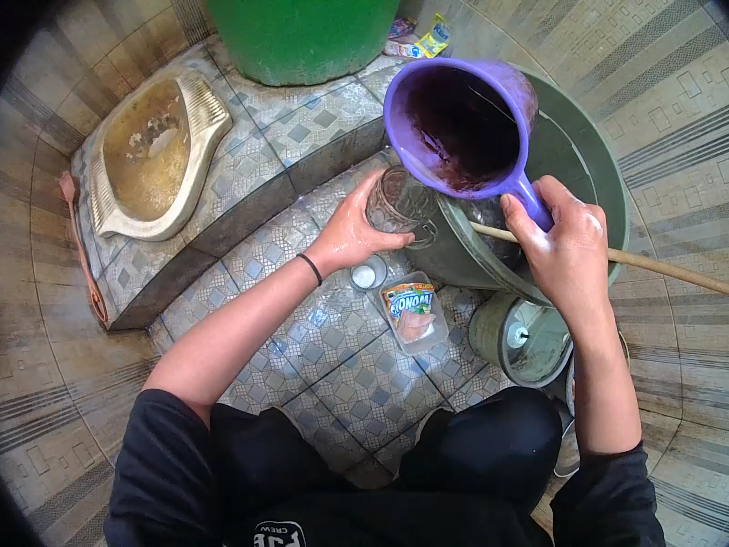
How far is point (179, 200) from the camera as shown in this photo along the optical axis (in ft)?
1.43

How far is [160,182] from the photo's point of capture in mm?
520

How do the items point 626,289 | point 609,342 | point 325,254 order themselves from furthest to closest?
point 626,289 > point 325,254 > point 609,342

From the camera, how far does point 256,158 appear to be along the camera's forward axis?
0.50 metres

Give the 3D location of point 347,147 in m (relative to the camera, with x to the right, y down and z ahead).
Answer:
(-0.042, -0.279, 0.580)

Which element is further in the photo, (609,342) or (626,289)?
(626,289)

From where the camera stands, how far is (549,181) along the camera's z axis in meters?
0.18

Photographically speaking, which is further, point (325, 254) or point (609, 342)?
point (325, 254)

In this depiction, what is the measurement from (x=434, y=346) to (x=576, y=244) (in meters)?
0.55

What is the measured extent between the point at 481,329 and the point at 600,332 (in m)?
0.46

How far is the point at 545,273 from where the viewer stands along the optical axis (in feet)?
0.62

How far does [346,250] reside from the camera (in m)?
0.33

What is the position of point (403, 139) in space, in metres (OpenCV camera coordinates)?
(0.038, -0.141, 0.268)

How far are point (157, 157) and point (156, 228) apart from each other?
0.950 ft

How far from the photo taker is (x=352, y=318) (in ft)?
2.19

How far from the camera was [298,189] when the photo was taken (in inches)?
24.64

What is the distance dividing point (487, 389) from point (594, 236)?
653mm

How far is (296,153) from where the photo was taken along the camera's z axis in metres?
0.51

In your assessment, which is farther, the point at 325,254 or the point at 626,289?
the point at 626,289

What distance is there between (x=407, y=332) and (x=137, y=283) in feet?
2.08

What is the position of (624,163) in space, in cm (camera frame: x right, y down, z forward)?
(48.6, -21.9, 32.7)

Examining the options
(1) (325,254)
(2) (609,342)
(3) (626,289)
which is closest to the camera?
(2) (609,342)

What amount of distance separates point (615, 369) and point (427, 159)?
289mm
